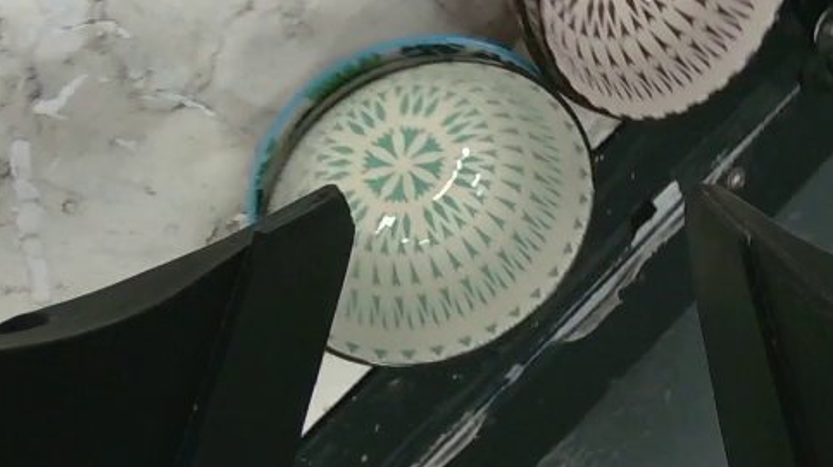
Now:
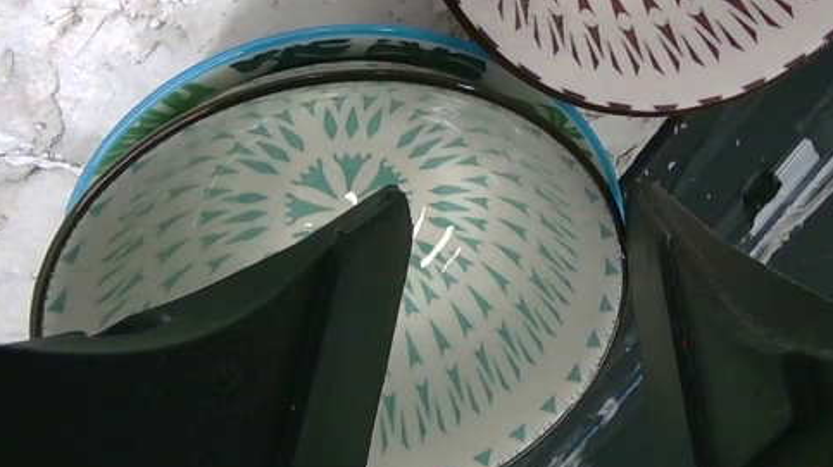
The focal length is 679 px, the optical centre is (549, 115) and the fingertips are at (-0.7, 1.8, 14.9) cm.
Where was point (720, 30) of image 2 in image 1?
[651, 82]
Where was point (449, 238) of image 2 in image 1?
[464, 193]
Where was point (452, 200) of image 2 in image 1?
[470, 166]
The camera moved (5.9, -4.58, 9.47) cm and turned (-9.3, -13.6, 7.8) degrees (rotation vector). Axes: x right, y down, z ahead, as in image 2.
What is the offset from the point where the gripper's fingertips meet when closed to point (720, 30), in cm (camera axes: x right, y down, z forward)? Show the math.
Same point in image 1: (651, 82)
Lens distortion: small
Corrected for the turn = (651, 82) rotated by (9.3, 13.6, -7.8) degrees = (816, -63)
Shift in x = 816 - 720 = 96 px
Pixels from centre = 816 - 549 = 267 px
Depth = (focal length · move right - pixels from centre · move ahead) / shift = (679 · 5.9 - 267 · 9.47) / 96 = (4006.1 - 2528.49) / 96 = 1477.61 / 96 = 15.4 cm
Right of the camera = (x - centre x) · depth / focal length = (720 - 549) · 15.4 / 679 = 3.9 cm
Down from the camera = (y - centre y) · depth / focal length = (30 - 115) · 15.4 / 679 = -1.9 cm
From the fingertips = (right, down, depth) - fingertips = (3.9, -1.9, 15.4) - (-0.7, 1.8, 14.9) = (4.6, -3.7, 0.5) cm
Between the fingers? no
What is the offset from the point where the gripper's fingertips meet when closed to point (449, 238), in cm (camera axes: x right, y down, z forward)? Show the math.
Same point in image 1: (464, 193)
Lens distortion: small
Corrected for the turn = (464, 193) rotated by (9.3, 13.6, -7.8) degrees = (630, 82)
Shift in x = 630 - 449 = 181 px
Pixels from centre = 630 - 549 = 81 px
Depth = (focal length · move right - pixels from centre · move ahead) / shift = (679 · 5.9 - 81 · 9.47) / 181 = (4006.1 - 767.07) / 181 = 3239.03 / 181 = 17.9 cm
Right of the camera = (x - centre x) · depth / focal length = (449 - 549) · 17.9 / 679 = -2.6 cm
Down from the camera = (y - centre y) · depth / focal length = (238 - 115) · 17.9 / 679 = 3.2 cm
From the fingertips = (right, down, depth) - fingertips = (-2.6, 3.2, 17.9) - (-0.7, 1.8, 14.9) = (-1.9, 1.4, 3.0) cm
Between the fingers? no
